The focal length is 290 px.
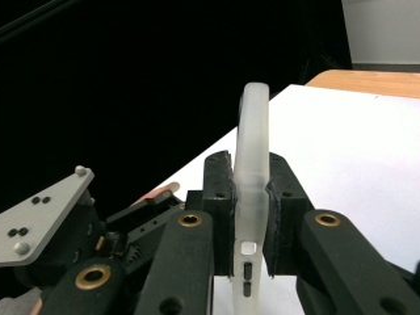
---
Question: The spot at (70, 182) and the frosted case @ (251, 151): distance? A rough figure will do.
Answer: roughly 6 inches

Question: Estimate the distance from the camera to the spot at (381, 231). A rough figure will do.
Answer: Approximately 11 inches.

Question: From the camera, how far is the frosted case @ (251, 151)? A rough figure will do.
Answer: About 4 inches.

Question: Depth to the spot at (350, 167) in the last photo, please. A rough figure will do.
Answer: 14 inches or so.

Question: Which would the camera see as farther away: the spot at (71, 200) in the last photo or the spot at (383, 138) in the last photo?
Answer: It's the spot at (383, 138) in the last photo.

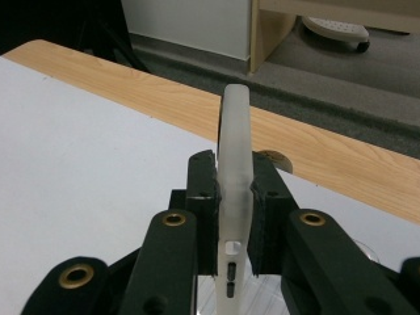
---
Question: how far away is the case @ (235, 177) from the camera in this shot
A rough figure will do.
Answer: Close to 3 inches.

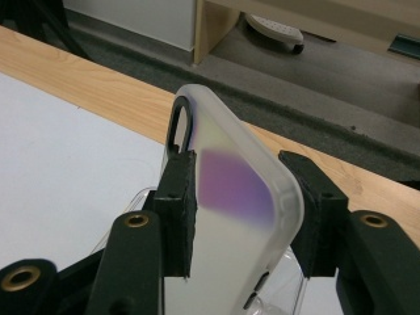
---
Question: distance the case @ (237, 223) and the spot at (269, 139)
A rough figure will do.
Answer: Estimated: 10 inches.

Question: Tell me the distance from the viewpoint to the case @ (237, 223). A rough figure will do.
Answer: The depth is 4 inches.

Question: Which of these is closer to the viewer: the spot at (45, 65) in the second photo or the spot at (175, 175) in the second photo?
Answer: It looks like the spot at (175, 175) in the second photo is nearer.

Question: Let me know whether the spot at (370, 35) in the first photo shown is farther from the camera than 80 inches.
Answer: No

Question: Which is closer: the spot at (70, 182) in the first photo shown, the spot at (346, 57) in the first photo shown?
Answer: The spot at (70, 182) in the first photo shown, I think.

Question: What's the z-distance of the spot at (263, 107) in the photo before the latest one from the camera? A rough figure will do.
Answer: About 53 inches from the camera.

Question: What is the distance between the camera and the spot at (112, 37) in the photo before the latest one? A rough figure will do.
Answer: Roughly 56 inches from the viewpoint.

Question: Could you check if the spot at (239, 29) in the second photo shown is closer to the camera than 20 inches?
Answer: No

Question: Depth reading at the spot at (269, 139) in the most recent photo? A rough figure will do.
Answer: Roughly 13 inches.

